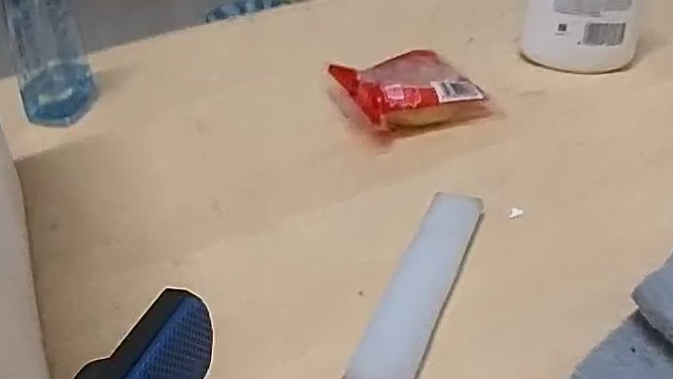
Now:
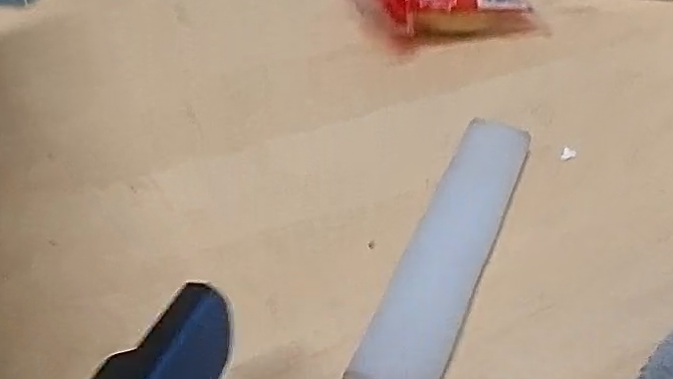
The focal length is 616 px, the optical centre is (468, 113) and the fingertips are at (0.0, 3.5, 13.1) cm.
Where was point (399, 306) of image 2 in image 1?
[379, 331]
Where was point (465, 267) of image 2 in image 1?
[430, 302]
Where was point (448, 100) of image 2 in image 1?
[421, 179]
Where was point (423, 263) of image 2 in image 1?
[397, 301]
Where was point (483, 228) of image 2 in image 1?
[444, 273]
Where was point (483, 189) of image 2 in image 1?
[444, 245]
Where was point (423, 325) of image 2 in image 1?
[398, 344]
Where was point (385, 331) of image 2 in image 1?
[369, 349]
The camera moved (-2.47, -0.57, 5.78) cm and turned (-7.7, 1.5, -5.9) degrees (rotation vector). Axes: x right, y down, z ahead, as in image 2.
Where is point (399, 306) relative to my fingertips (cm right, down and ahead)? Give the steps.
Match in image 1: (379, 331)
Lens distortion: too large to triangulate
Depth ~ 15.5 cm
Right of the camera ~ -1.8 cm
Down from the camera ~ 5.0 cm
Offset = (right, down, depth) - fingertips = (-1.8, 5.0, 15.5) - (0.0, 3.5, 13.1) = (-1.8, 1.5, 2.4) cm
Would closing now pinch that exact spot? no
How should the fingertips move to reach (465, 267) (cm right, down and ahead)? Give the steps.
Match in image 1: (430, 302)
Lens distortion: small
Without the rotation = (430, 302) rotated by (7.7, -1.5, 5.9) degrees = (401, 209)
Disparity in x = 401 - 465 = -64 px
Pixels from centre = 401 - 468 = -67 px
Depth = (focal length * move right - pixels from centre * move ahead) / disparity = (616 * (-2.47) - (-67) * 5.78) / (-64) = (-1521.52 - (-387.26)) / (-64) = -1134.26 / (-64) = 17.7 cm
Right of the camera = (x - centre x) * depth / focal length = (465 - 468) * 17.7 / 616 = -0.1 cm
Down from the camera = (y - centre y) * depth / focal length = (267 - 113) * 17.7 / 616 = 4.4 cm
Offset = (right, down, depth) - fingertips = (-0.1, 4.4, 17.7) - (0.0, 3.5, 13.1) = (-0.1, 0.9, 4.6) cm
Would closing now pinch that exact spot? no
